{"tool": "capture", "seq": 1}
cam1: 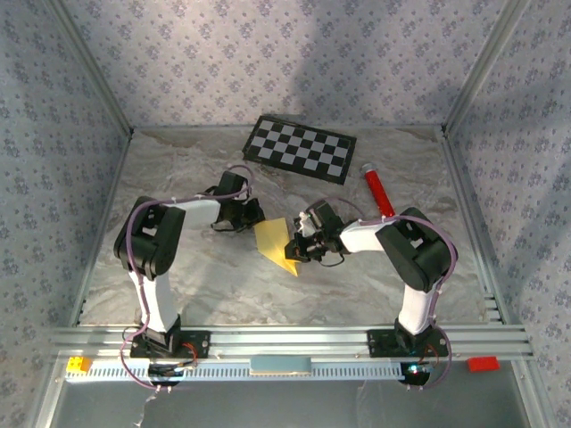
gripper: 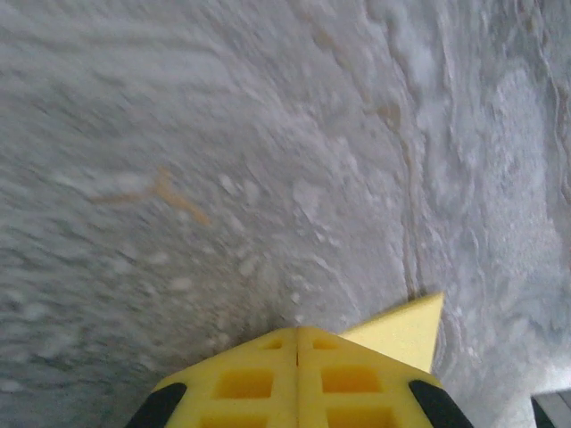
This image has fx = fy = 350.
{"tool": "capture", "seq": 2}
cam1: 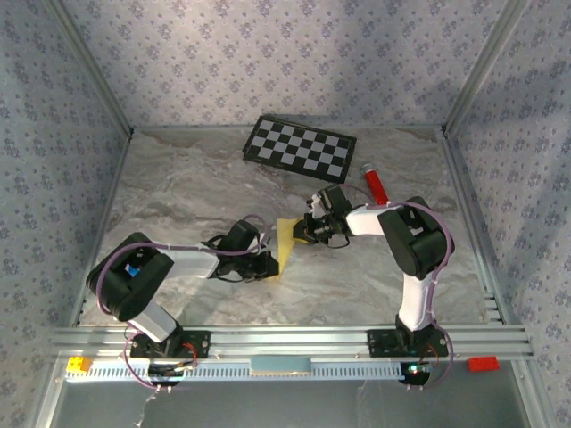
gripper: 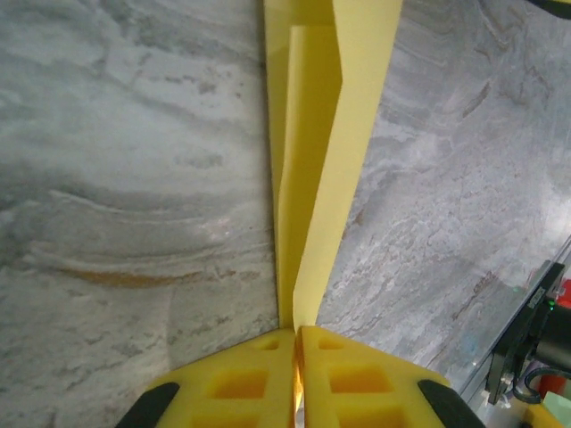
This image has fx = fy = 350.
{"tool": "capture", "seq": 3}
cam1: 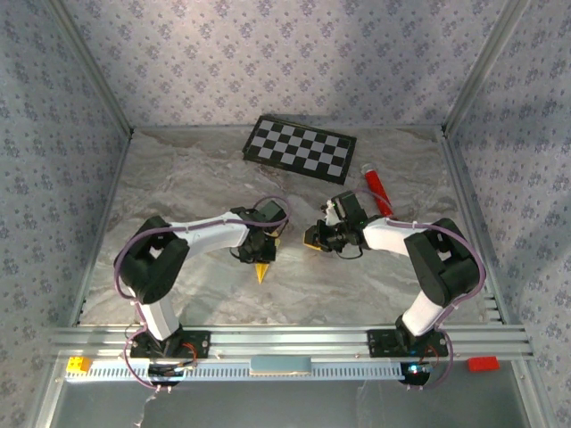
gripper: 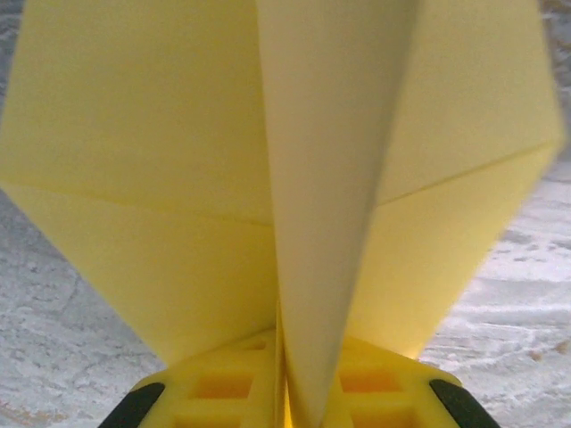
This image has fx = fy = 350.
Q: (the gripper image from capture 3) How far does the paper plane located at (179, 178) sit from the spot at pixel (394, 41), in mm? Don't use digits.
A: fifty-three millimetres
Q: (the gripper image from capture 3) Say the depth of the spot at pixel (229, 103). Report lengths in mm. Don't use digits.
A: seventy-three millimetres
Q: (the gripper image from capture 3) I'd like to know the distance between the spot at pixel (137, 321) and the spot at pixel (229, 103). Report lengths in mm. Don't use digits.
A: sixty millimetres
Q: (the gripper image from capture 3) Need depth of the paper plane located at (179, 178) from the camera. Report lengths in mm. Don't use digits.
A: seventy-seven millimetres
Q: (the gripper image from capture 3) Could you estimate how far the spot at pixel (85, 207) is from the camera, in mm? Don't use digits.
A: seventy-eight millimetres
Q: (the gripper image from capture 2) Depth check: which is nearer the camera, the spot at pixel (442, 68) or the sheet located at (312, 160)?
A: the sheet located at (312, 160)
